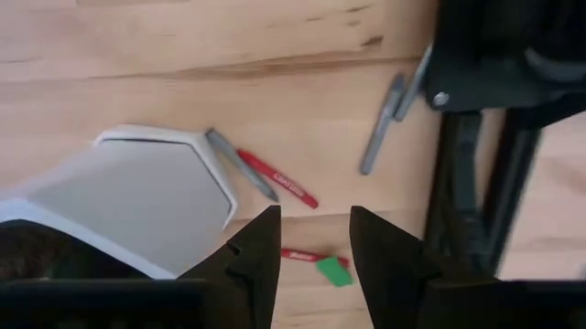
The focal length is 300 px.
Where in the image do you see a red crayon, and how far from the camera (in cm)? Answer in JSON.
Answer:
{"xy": [278, 177], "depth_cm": 25.9}

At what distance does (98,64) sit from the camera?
0.221 m

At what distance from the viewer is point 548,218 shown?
0.280m

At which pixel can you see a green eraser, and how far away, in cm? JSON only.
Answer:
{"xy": [331, 270], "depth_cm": 29.9}

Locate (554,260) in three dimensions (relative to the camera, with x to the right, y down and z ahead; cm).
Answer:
(27.2, 9.8, 30.2)

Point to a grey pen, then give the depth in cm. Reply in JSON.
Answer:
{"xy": [240, 164], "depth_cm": 25.3}

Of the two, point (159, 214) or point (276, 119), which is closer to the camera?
point (159, 214)

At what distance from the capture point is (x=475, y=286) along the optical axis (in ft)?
0.151

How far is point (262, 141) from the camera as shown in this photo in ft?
0.810

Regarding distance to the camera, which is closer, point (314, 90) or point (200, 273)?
point (200, 273)

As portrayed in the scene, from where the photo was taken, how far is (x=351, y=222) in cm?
10.6

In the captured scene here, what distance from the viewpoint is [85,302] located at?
35 millimetres

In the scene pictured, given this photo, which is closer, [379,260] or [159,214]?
[379,260]

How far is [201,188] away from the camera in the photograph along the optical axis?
20.7cm

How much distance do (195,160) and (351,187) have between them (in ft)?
0.442

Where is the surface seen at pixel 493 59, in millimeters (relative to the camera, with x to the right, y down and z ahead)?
(134, -70, 194)

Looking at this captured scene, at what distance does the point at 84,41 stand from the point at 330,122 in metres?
0.193

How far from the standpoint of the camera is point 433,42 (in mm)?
203

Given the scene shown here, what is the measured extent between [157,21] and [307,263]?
0.250 metres

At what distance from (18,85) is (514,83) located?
0.359 m
